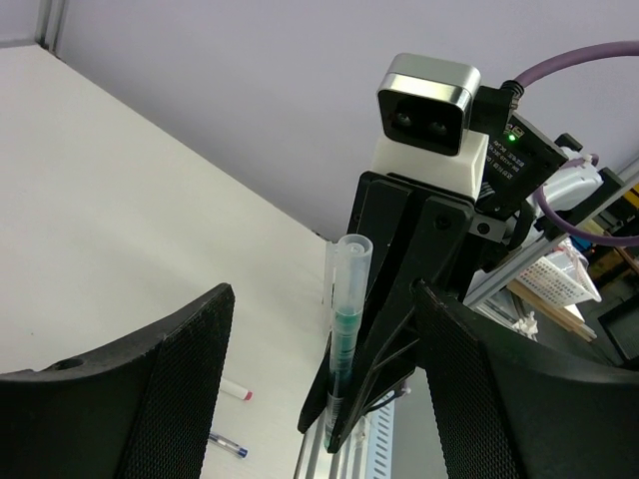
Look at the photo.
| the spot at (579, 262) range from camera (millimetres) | 1022 |
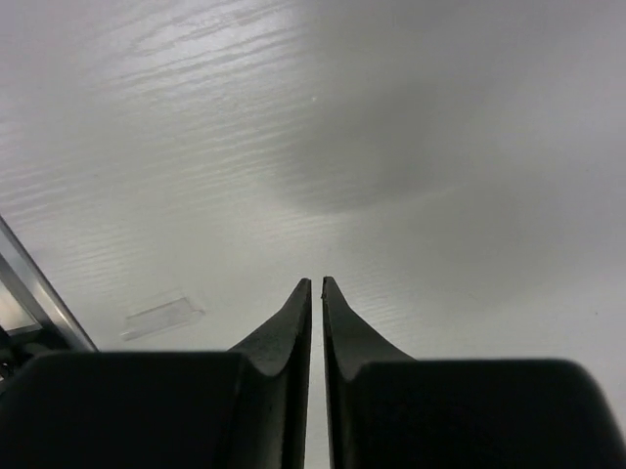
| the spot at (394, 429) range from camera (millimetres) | 30 |
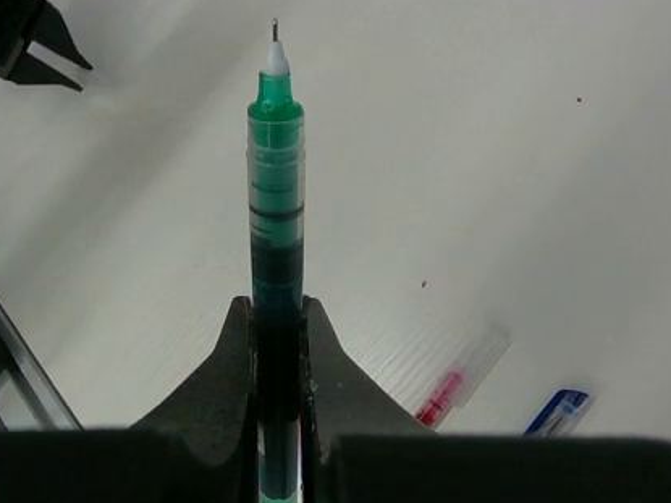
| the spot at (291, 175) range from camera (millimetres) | 104 |
